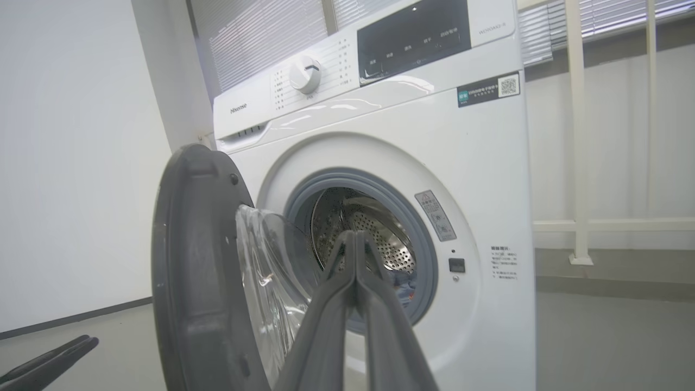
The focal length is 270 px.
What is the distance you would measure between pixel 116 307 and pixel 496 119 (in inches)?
88.93

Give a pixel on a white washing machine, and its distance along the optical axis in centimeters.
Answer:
(434, 163), 35.0 centimeters

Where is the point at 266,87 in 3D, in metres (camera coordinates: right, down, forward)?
(-0.148, -0.243, 0.491)

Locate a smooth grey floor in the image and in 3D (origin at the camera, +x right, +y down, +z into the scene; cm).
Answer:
(613,348), at (78.2, 38.1, 73.4)

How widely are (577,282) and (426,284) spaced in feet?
3.066

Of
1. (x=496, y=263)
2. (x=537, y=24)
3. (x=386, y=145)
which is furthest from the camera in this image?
(x=537, y=24)

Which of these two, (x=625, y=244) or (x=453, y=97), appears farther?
(x=625, y=244)

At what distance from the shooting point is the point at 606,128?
3.085 ft

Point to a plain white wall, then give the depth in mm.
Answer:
(71, 163), 1511 mm

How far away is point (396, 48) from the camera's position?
0.345 m

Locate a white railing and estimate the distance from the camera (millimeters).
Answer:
[575,136], 963 millimeters

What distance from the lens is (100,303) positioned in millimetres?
1657

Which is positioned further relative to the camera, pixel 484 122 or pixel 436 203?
pixel 436 203

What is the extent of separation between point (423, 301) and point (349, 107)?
0.324m

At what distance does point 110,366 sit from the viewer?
111.0 cm

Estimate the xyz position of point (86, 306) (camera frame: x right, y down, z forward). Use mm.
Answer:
(-1659, 566, 1640)

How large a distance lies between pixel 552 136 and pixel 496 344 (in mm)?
1031

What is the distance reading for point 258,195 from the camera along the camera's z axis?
21.92 inches

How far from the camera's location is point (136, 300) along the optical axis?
1.705 m

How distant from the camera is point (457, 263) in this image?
0.386 m

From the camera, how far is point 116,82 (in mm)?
1396
